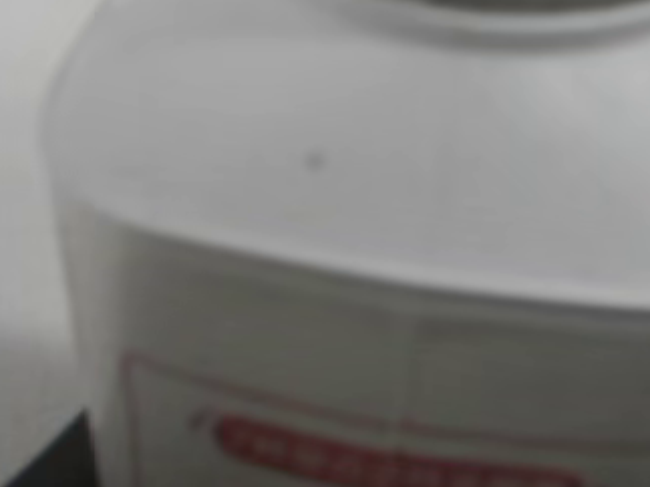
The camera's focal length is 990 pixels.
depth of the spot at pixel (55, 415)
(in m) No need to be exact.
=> About 0.17 metres from the camera.
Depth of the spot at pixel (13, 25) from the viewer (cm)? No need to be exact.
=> Approximately 25 centimetres.
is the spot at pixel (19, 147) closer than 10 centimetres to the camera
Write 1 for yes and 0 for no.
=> 0
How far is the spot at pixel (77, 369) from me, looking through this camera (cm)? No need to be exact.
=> 17 centimetres from the camera.
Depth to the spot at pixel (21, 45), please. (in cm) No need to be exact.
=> I'd say 25 centimetres.
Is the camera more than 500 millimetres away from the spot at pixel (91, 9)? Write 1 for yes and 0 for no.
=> 0
